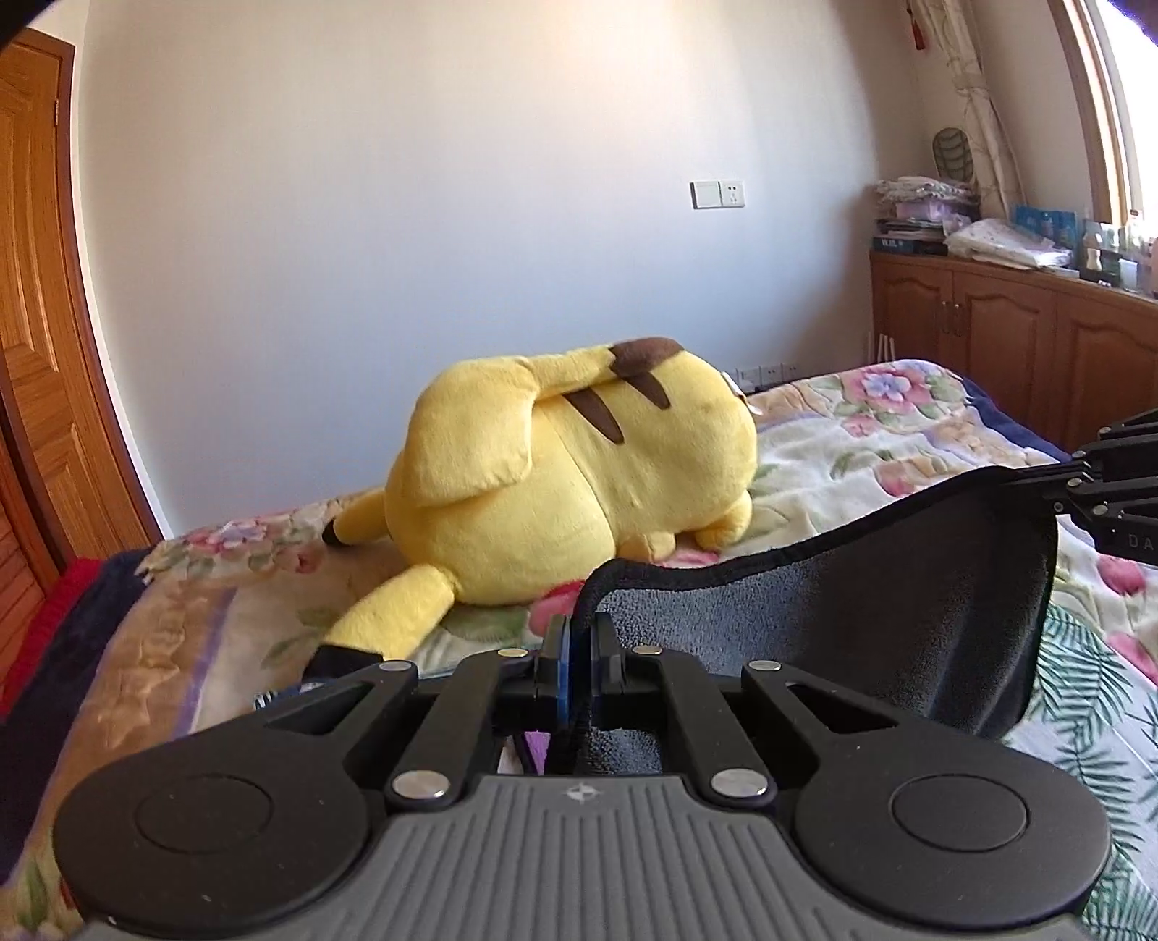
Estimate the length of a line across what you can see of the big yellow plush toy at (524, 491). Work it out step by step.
Physical size ~ 22.7 cm
Endpoints: (480, 359), (557, 588)
Size in the image = sqrt((557 - 480)**2 + (588 - 359)**2) = 242 px
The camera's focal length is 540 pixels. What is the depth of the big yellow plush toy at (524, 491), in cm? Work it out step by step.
Depth = focal length * physical size / size in the image = 540 * 22.7 / 242 = 50.7 cm
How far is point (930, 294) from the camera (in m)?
1.34
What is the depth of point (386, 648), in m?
0.41
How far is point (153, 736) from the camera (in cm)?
32.8
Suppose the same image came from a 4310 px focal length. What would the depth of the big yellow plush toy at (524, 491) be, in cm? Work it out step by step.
Depth = focal length * physical size / size in the image = 4310 * 22.7 / 242 = 404.3 cm
